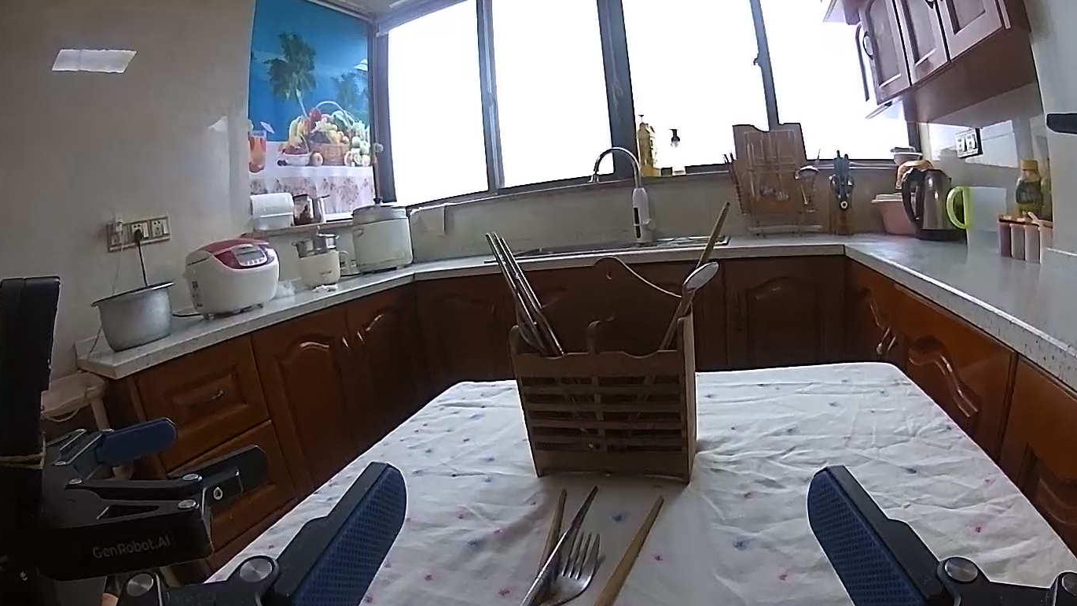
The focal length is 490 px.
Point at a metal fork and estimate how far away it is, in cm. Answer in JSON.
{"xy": [578, 569], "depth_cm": 29.2}
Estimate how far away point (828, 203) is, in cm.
156.1
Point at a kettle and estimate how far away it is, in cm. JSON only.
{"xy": [923, 189], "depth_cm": 121.6}
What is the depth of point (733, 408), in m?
0.516
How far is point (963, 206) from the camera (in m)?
0.912
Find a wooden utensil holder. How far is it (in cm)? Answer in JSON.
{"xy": [613, 412], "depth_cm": 39.4}
